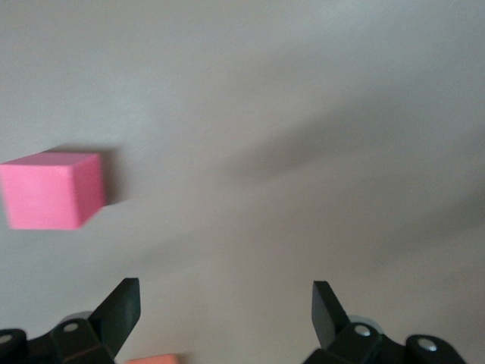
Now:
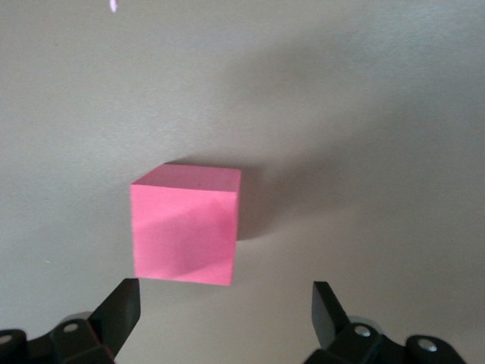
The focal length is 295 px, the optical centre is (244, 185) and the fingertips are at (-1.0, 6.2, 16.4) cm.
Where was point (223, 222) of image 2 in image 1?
[64, 186]
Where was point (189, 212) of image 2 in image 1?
[40, 181]
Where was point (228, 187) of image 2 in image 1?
[69, 163]
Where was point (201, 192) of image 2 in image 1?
[46, 167]
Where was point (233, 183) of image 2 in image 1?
[79, 161]
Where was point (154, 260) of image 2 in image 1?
[24, 216]
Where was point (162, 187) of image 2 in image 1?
[21, 165]
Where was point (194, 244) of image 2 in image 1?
[47, 203]
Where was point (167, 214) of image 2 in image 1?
[26, 184]
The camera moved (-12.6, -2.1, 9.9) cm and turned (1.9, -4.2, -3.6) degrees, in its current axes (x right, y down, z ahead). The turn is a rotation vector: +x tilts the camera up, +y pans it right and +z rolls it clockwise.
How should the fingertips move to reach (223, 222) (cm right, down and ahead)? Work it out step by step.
Match in image 1: (64, 186)
Lens distortion: small
Corrected for the turn = (64, 186) rotated by (-1.9, 4.2, 3.6) degrees = (92, 185)
Disparity in x = 92 − 223 = -131 px
Pixels from centre = 92 − 244 = -152 px
Depth = (focal length × move right − pixels from centre × move ahead) ÷ disparity = (295 × (-12.6) − (-152) × 9.9) ÷ (-131) = (-3717 − (-1504.8)) ÷ (-131) = -2212.2 ÷ (-131) = 16.9 cm
Right of the camera = (x − centre x) × depth ÷ focal length = (223 − 244) × 16.9 ÷ 295 = -1.2 cm
Down from the camera = (y − centre y) × depth ÷ focal length = (222 − 185) × 16.9 ÷ 295 = 2.1 cm
From the fingertips = (right, down, depth) − fingertips = (-1.2, 2.1, 16.9) − (-1.0, 6.2, 16.4) = (-0.2, -4.1, 0.5) cm
Would the fingertips close on that exact spot? no
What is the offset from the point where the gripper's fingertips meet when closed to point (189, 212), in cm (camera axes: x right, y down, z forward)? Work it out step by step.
Match in image 1: (40, 181)
Lens distortion: small
Corrected for the turn = (40, 181) rotated by (-1.9, 4.2, 3.6) degrees = (71, 179)
Disparity in x = 71 − 189 = -118 px
Pixels from centre = 71 − 244 = -173 px
Depth = (focal length × move right − pixels from centre × move ahead) ÷ disparity = (295 × (-12.6) − (-173) × 9.9) ÷ (-118) = (-3717 − (-1712.7)) ÷ (-118) = -2004.3 ÷ (-118) = 17.0 cm
Right of the camera = (x − centre x) × depth ÷ focal length = (189 − 244) × 17.0 ÷ 295 = -3.2 cm
Down from the camera = (y − centre y) × depth ÷ focal length = (212 − 185) × 17.0 ÷ 295 = 1.6 cm
From the fingertips = (right, down, depth) − fingertips = (-3.2, 1.6, 17.0) − (-1.0, 6.2, 16.4) = (-2.2, -4.6, 0.6) cm
Would the fingertips close on that exact spot? no
